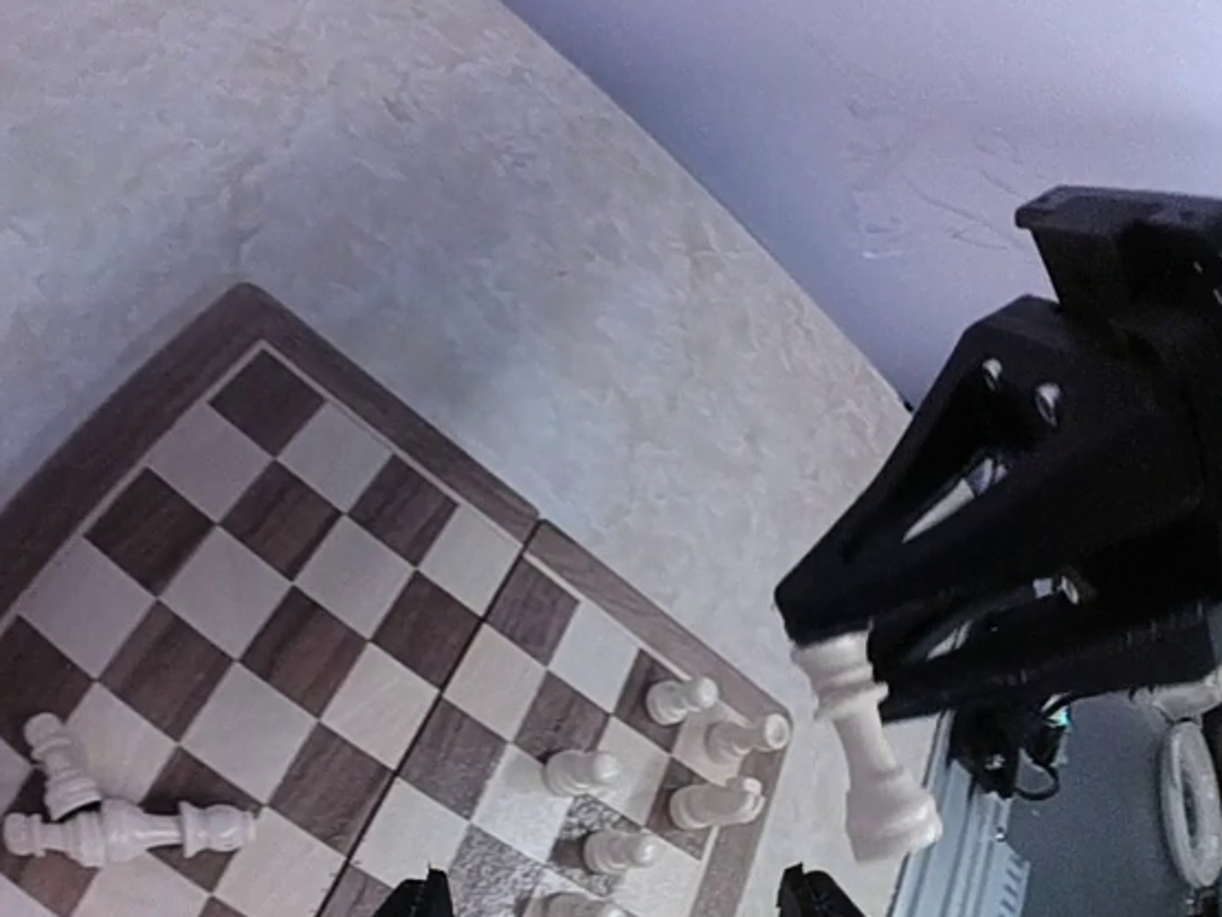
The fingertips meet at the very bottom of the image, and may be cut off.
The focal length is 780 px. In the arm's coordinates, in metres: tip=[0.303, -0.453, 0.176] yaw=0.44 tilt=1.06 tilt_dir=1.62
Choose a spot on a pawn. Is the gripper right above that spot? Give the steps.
Pawn: at (673, 700)
Spot straight below the gripper: (341, 900)
Gap right in the image ≈ 0.113 m
Gap up in the image ≈ 0.074 m
Image right, in the arm's axes = (cos(yaw), sin(yaw)) = (cos(0.44), sin(0.44)) = (0.905, 0.426)
Image up, in the arm's axes = (-sin(yaw), cos(yaw)) = (-0.426, 0.905)
Move = gap right × image right + gap up × image up = 0.113 × (0.905, 0.426) + 0.074 × (-0.426, 0.905) = (0.071, 0.115) m
Goal = tip + move = (0.303, -0.453) + (0.071, 0.115) = (0.374, -0.338) m
Distance to move = √(0.071² + 0.115²) = 0.135 m
Lined up (within 0.02 m)? 0.135 ≥ 0.02, so no
